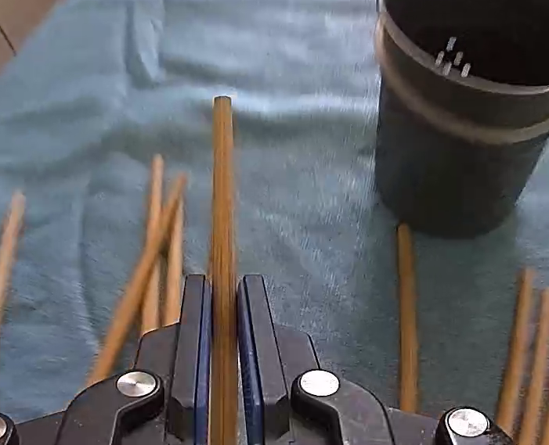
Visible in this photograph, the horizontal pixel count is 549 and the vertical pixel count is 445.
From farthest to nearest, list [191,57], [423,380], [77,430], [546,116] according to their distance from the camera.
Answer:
1. [191,57]
2. [423,380]
3. [546,116]
4. [77,430]

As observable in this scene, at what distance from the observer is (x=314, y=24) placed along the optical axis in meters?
0.302

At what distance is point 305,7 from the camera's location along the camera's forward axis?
31.4cm

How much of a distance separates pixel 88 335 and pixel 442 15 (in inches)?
8.30

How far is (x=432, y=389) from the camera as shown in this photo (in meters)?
0.181

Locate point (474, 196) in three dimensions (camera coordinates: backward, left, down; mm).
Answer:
(-180, -80, -8)

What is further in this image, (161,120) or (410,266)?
(161,120)

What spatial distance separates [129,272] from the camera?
22.4cm

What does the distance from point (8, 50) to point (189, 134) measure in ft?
3.261

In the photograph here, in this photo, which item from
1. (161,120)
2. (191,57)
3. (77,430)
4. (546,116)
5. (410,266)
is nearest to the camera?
(77,430)

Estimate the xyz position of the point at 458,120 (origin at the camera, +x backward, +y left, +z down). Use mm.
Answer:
(-146, -60, -31)

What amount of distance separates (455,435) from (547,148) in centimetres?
21.1

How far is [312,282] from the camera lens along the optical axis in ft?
0.696

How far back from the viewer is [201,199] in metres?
0.240

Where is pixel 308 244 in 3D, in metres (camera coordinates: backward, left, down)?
(-0.221, -0.016, 0.010)

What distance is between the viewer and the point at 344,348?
195 millimetres

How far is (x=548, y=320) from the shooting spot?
18.3 cm

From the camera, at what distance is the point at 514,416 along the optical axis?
0.542 feet

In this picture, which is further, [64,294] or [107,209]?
[107,209]

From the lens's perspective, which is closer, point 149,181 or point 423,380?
point 423,380

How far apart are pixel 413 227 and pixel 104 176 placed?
0.545 feet

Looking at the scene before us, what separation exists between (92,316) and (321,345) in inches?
4.18
